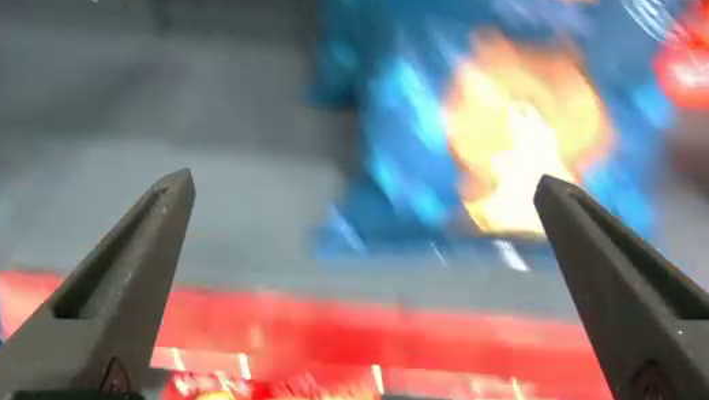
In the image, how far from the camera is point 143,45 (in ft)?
1.41

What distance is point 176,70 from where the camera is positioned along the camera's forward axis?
403 mm

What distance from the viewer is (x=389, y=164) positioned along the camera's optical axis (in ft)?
0.79

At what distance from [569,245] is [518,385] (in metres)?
0.18

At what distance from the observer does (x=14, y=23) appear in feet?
1.37

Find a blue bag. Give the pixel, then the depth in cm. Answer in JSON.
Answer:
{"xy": [501, 104], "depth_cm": 23.5}

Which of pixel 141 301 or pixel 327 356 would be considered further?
pixel 327 356

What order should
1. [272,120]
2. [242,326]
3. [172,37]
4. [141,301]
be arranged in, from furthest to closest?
[172,37]
[272,120]
[242,326]
[141,301]

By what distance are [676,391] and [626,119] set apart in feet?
0.71

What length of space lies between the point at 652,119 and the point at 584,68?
5.2 cm

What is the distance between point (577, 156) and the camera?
24.9 centimetres

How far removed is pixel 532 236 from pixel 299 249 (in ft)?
0.46

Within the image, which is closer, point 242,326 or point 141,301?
point 141,301

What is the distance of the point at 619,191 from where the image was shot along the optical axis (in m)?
0.26

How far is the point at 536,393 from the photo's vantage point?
0.820 feet

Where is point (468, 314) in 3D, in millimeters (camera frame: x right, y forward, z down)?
(64, 256, 65)

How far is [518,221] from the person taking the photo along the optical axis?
0.26 m

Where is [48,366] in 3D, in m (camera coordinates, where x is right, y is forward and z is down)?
(-0.046, 0.064, 0.025)
